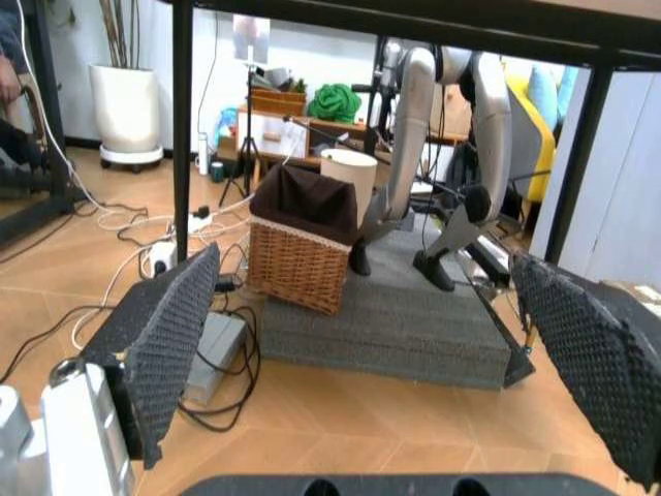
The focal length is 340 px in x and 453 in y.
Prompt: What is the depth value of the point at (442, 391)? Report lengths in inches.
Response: 39.3 in.

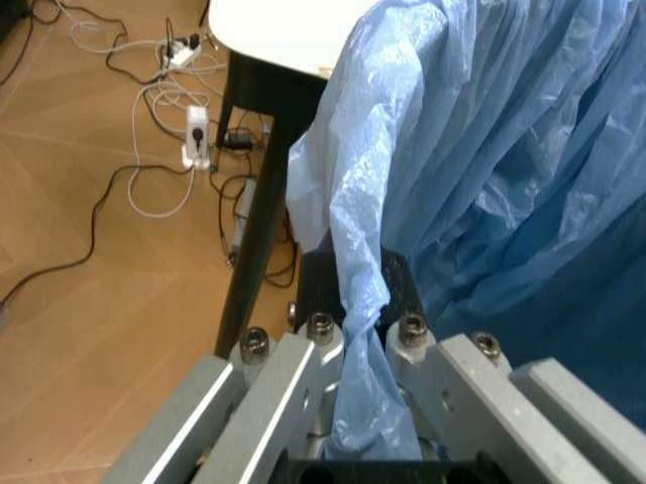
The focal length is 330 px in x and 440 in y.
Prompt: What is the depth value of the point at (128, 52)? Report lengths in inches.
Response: 55.6 in.

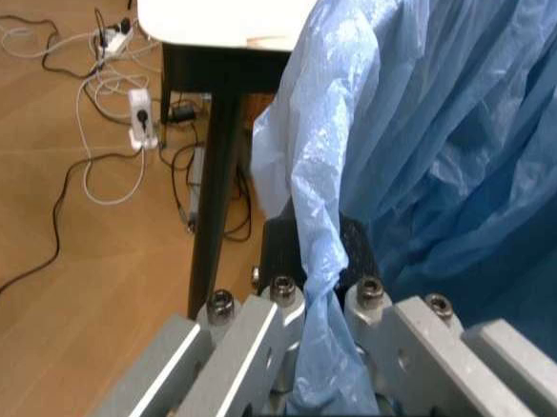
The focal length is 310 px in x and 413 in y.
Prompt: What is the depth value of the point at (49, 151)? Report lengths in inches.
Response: 43.1 in.

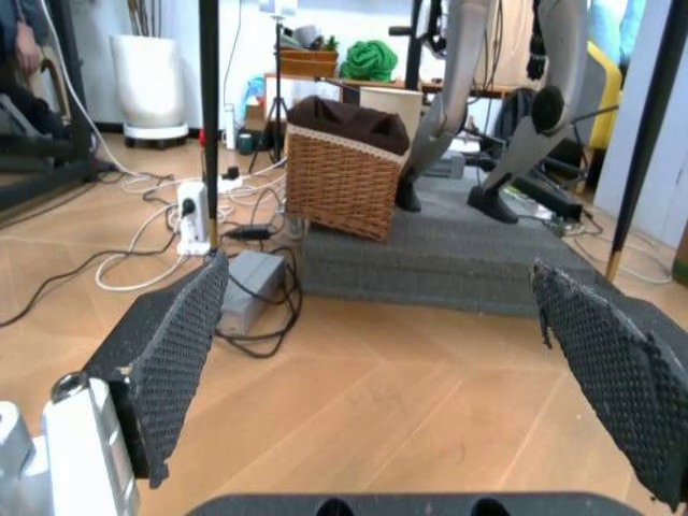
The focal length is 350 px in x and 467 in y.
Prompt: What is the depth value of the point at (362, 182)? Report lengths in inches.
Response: 35.1 in.

